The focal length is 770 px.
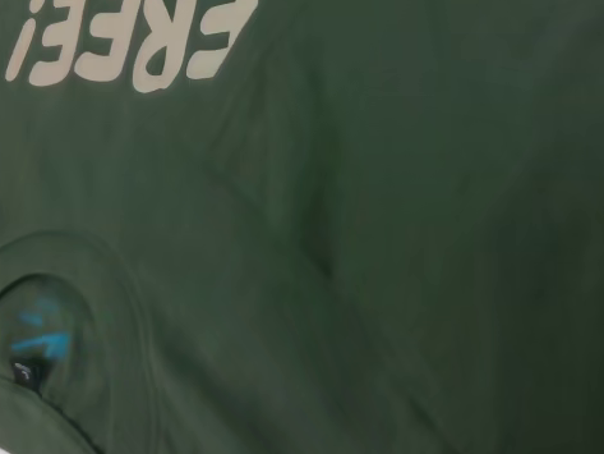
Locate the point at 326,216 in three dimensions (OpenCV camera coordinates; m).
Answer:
(0.008, -0.003, 0.261)

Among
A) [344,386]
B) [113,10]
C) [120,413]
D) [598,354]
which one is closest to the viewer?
[598,354]

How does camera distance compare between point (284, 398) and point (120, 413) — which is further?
point (120, 413)

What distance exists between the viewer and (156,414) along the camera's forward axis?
0.29 m

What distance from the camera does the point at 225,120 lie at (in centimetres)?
30.2

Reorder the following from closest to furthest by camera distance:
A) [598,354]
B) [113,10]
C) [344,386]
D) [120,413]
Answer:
1. [598,354]
2. [344,386]
3. [120,413]
4. [113,10]

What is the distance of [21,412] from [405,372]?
18.7cm

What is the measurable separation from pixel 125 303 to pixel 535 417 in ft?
0.55

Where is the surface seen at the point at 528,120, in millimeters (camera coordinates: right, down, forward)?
(65, -31, 224)

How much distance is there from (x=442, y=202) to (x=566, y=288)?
0.04m

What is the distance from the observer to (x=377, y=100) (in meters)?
0.26

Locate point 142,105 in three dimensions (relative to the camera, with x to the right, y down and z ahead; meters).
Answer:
(-0.069, -0.053, 0.335)

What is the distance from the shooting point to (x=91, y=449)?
0.30 meters

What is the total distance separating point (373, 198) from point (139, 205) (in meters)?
0.11

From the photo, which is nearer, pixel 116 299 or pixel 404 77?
pixel 404 77

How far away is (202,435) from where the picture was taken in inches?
10.73

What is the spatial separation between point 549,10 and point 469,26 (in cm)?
2.5

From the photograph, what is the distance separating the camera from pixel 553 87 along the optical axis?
0.22 metres

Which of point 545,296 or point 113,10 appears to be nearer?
point 545,296

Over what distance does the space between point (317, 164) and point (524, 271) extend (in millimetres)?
83

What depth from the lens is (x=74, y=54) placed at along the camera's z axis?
1.236 feet

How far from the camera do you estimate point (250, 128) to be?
292 mm

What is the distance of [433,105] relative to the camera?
0.24m
